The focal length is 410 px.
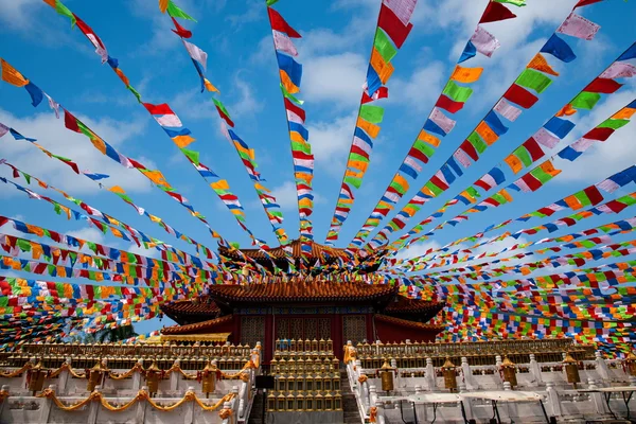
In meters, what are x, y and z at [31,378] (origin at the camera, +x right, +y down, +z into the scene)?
(-7.08, 4.12, 10.00)

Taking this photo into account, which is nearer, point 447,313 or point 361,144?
point 361,144

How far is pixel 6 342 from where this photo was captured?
60.2ft

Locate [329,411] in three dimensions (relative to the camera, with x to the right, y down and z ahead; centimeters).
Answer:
(26, 474, 962)

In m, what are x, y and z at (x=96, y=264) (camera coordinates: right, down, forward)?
(-7.29, 1.73, 13.36)

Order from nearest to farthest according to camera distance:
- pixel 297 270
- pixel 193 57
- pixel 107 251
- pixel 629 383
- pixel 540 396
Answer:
pixel 193 57, pixel 540 396, pixel 629 383, pixel 107 251, pixel 297 270

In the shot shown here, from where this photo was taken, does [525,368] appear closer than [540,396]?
No

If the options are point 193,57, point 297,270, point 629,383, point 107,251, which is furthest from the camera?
point 297,270

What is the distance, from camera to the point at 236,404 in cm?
876

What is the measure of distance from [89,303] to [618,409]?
17863 millimetres

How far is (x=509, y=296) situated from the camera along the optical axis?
1622cm

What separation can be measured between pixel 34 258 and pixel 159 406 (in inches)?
261

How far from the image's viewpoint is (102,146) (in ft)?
27.7

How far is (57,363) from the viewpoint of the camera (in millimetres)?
11945

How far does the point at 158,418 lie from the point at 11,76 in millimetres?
6480

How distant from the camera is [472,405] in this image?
8.95 metres

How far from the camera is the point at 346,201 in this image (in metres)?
12.4

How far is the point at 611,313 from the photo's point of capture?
57.3 ft

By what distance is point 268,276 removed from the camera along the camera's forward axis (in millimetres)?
19922

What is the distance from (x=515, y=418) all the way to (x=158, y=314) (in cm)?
1660

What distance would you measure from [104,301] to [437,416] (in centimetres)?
1478

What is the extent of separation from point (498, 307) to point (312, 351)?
30.4 ft
